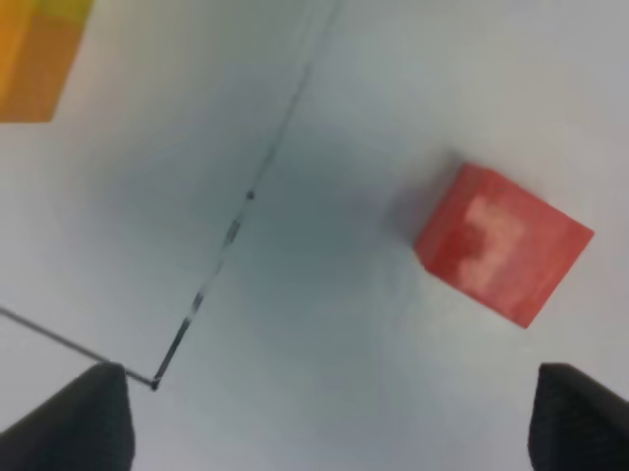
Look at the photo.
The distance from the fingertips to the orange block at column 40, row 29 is 17.1 cm.
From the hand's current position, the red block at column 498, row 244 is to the right.
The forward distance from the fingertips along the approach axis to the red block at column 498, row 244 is 8.3 cm.
